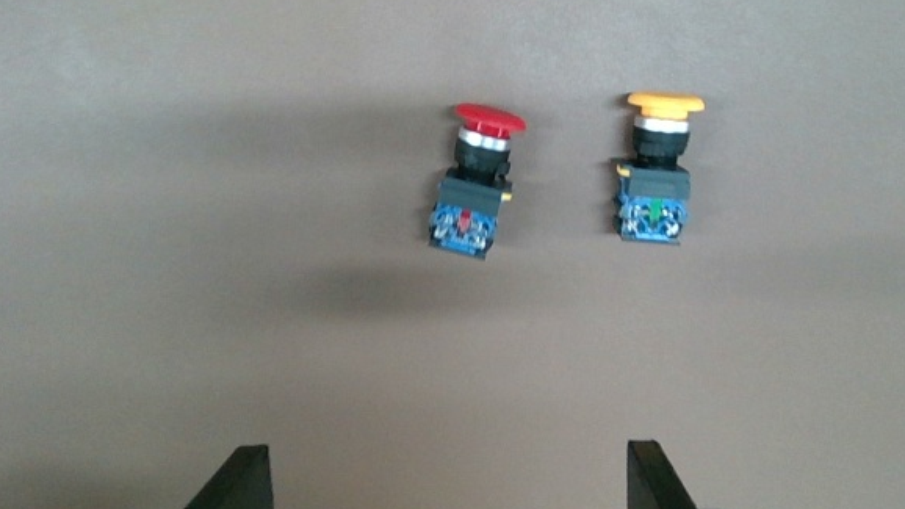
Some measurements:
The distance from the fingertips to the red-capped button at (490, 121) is 185 mm.
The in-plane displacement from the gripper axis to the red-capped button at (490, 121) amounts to 13 mm right and 99 mm up.
